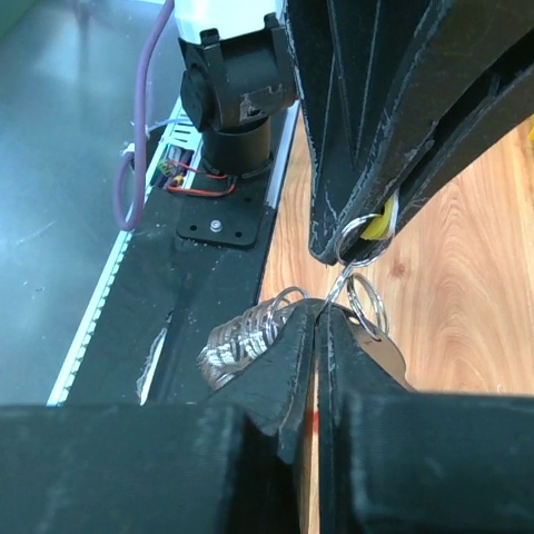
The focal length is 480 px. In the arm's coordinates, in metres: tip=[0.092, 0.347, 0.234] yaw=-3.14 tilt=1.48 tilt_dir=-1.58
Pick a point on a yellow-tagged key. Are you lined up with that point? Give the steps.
Yellow-tagged key: at (383, 220)
Where the gripper would land, going straight down: (276, 468)
Error right in the picture ≈ 0.020 m
Error up in the picture ≈ 0.011 m
Picture right, in the arm's axes = (cos(yaw), sin(yaw)) = (cos(-3.14), sin(-3.14)) = (-1.000, -0.002)
Picture up, in the arm's axes = (-sin(yaw), cos(yaw)) = (0.002, -1.000)
Move = error right * picture right + error up * picture up = 0.020 * (-1.000, -0.002) + 0.011 * (0.002, -1.000) = (-0.020, -0.011) m
Goal = tip + move = (0.092, 0.347) + (-0.020, -0.011) = (0.072, 0.336) m
Length of the move = sqrt((-0.020)^2 + (-0.011)^2) = 0.023 m
Lined up (within 0.02 m)? 0.023 >= 0.02, so no
